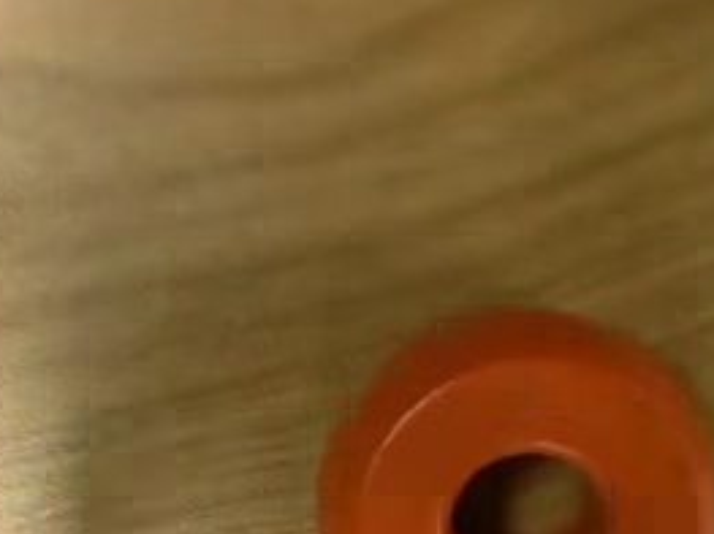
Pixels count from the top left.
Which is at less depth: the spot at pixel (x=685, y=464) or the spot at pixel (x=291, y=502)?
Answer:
the spot at pixel (x=685, y=464)
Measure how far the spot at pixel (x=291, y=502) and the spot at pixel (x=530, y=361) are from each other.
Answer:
approximately 38mm
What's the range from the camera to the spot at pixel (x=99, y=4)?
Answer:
approximately 121mm
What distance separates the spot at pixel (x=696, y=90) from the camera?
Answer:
approximately 121mm
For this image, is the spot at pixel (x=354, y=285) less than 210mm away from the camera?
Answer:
yes
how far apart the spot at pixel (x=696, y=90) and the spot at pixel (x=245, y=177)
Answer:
approximately 52mm
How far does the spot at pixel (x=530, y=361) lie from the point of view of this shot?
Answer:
approximately 104mm
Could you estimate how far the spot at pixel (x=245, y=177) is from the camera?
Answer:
approximately 123mm
